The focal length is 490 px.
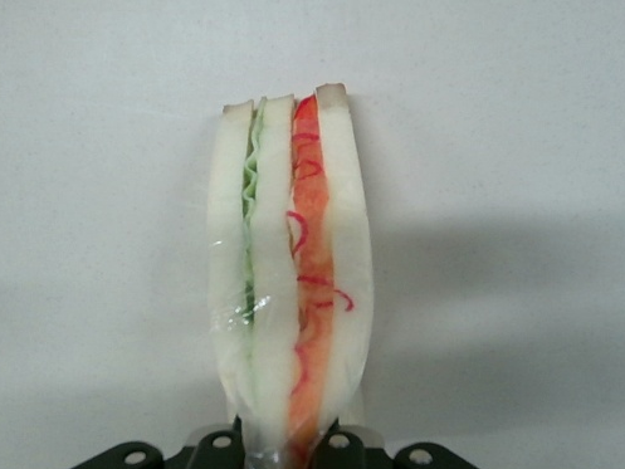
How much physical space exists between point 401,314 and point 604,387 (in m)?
0.094

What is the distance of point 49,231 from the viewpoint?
20.7 cm

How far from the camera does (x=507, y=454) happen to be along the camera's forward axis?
209mm

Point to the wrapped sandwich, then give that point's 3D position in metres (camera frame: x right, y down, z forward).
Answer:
(292,281), at (-0.005, 0.013, 0.133)

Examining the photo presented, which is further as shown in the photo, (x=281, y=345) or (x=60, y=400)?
(x=60, y=400)

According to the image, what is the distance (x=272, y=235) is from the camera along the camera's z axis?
0.138 meters

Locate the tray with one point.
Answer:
(555,128)

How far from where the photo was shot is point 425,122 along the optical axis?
192mm

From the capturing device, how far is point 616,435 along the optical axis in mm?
205

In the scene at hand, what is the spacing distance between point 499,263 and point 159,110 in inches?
5.95

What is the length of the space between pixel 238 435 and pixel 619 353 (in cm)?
16.9

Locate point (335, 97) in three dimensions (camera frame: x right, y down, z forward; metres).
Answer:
(0.008, -0.049, 0.175)

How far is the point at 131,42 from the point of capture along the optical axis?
0.637 ft

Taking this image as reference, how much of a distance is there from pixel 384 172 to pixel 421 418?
0.108 m

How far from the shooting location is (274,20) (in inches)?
7.48

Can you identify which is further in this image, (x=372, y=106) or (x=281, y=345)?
(x=372, y=106)

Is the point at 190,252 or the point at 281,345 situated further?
the point at 190,252

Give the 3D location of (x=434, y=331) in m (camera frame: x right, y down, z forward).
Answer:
(0.052, 0.041, 0.203)

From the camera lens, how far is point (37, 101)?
19.9 centimetres
